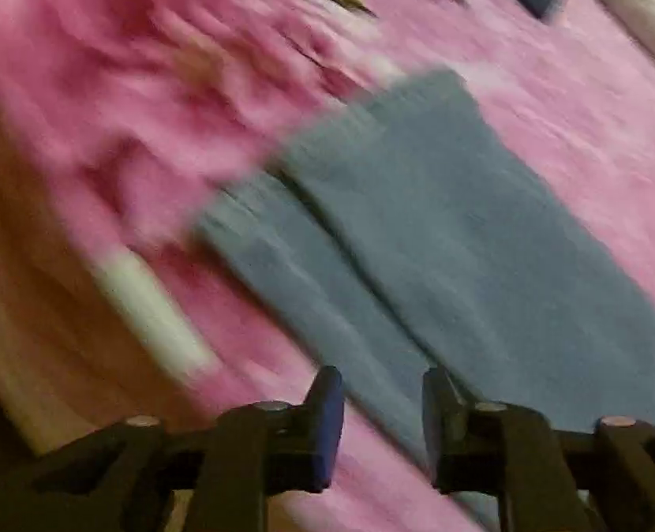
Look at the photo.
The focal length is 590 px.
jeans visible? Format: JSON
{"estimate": true}
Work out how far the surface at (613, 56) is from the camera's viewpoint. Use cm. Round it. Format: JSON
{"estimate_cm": 56}
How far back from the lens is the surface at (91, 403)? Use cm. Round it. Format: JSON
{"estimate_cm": 21}
